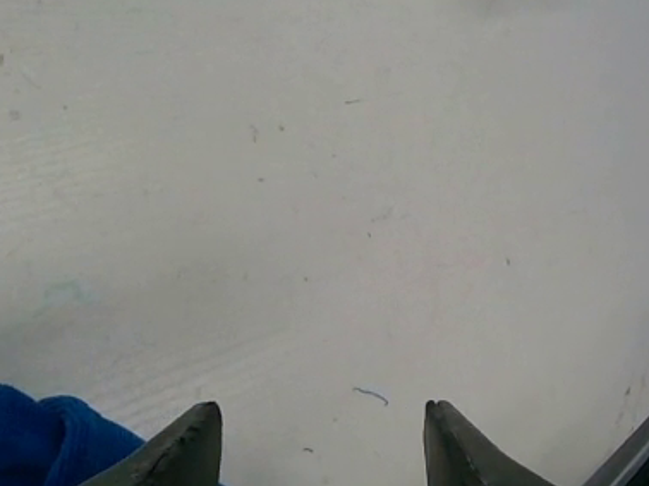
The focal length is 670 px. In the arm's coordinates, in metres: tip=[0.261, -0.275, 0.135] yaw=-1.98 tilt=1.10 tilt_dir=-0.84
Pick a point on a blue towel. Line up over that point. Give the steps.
Blue towel: pixel (9, 452)
Spot straight below the gripper: (114, 392)
Offset right in the image ≈ -0.043 m
Offset up in the image ≈ -0.016 m
Image right, in the arm's axes = (cos(yaw), sin(yaw)) = (cos(-1.98), sin(-1.98)) = (-0.398, -0.917)
Image up, in the arm's axes = (-sin(yaw), cos(yaw)) = (0.917, -0.398)
Move = offset right × image right + offset up × image up = -0.043 × (-0.398, -0.917) + (-0.016) × (0.917, -0.398) = (0.002, 0.046) m
Goal = tip + move = (0.261, -0.275) + (0.002, 0.046) = (0.263, -0.229) m
Distance to move = √(0.002² + 0.046²) = 0.046 m
Lined up already (within 0.02 m)? 0.046 ≥ 0.02, so no
